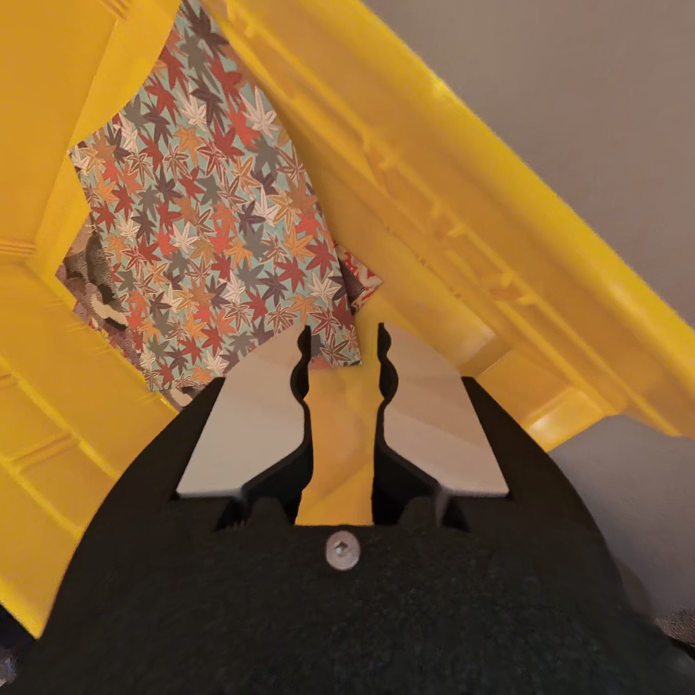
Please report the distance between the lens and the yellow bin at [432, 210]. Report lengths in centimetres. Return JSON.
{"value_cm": 7.4}

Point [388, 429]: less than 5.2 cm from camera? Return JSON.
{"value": false}

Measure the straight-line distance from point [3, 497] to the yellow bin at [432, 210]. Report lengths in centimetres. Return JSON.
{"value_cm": 20.8}

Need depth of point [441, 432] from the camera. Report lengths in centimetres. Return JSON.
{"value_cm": 7.5}

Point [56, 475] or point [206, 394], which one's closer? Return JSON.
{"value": "point [206, 394]"}

